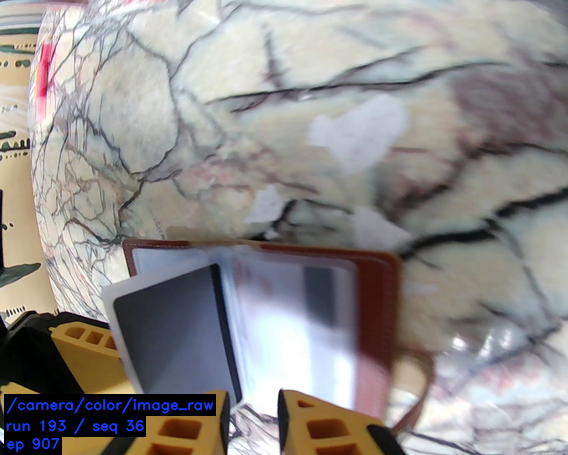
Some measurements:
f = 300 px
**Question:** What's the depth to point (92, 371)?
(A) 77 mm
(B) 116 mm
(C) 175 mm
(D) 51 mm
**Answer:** (B) 116 mm

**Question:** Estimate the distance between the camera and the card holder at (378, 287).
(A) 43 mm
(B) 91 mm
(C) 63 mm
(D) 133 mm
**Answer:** (B) 91 mm

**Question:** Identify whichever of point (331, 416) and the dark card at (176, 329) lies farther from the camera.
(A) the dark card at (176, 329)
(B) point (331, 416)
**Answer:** (A) the dark card at (176, 329)

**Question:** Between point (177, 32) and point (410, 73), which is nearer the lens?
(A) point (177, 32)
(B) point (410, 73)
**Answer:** (B) point (410, 73)

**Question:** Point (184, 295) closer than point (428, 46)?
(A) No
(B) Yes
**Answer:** (A) No

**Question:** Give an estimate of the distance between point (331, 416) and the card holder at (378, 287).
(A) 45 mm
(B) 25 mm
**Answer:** (A) 45 mm

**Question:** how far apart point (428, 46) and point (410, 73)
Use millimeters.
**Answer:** 12 mm.

